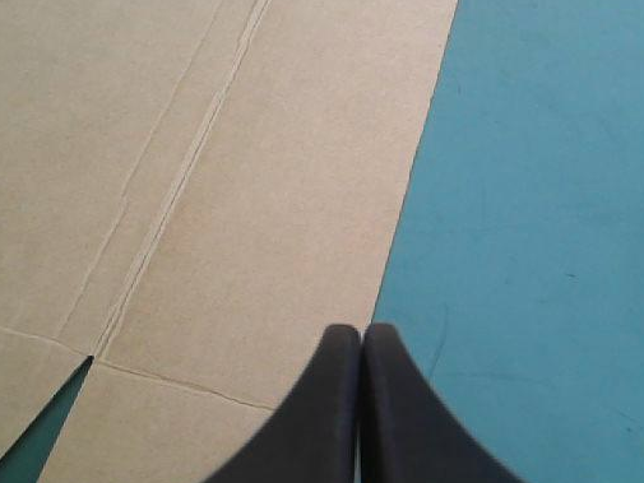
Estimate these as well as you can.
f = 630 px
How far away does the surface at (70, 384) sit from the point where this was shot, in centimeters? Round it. 25 cm.
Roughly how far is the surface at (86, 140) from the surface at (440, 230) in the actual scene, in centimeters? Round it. 17 cm.
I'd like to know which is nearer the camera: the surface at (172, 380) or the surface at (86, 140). The surface at (172, 380).
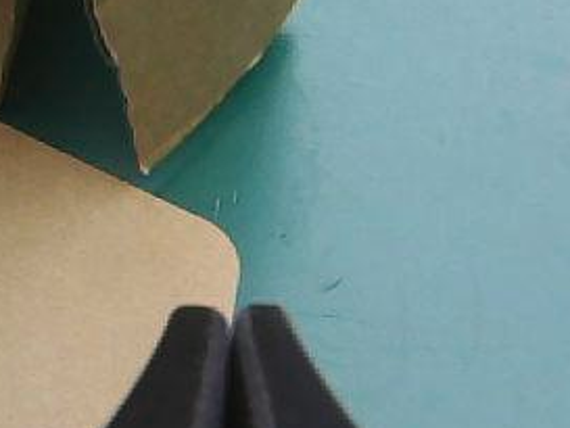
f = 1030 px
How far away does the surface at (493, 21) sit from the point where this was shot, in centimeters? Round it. 40 cm.
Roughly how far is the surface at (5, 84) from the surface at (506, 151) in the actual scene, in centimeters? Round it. 18 cm.
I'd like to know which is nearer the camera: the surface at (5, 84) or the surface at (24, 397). The surface at (24, 397).
